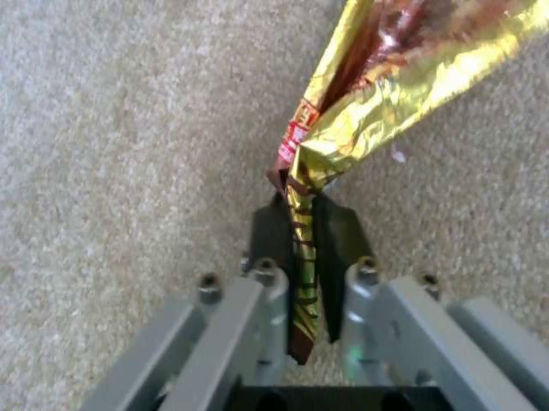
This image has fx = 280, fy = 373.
Input: So how far away from us is the spot at pixel (422, 197) in this picture? I need it in centimetres.
Output: 13.1 cm
Input: Check which of the spot at pixel (499, 105) and the spot at pixel (58, 194) is farther from the camera.
Output: the spot at pixel (58, 194)
Input: Any idea how far the spot at pixel (467, 169) is from the spot at pixel (331, 371)? I need it in centimetres.
Output: 9.5 cm
